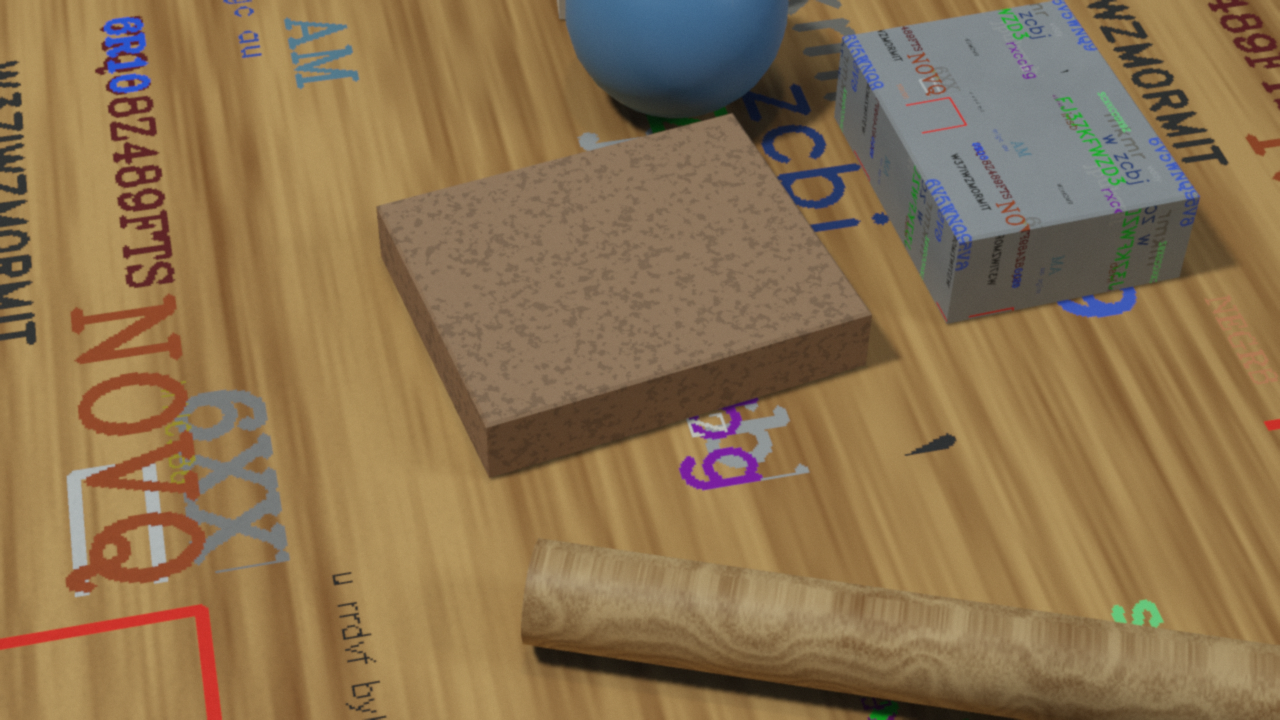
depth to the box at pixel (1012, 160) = 587mm.
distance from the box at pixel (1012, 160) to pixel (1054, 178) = 12mm.
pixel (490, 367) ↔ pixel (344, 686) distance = 90mm.
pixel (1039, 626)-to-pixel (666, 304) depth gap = 77mm.
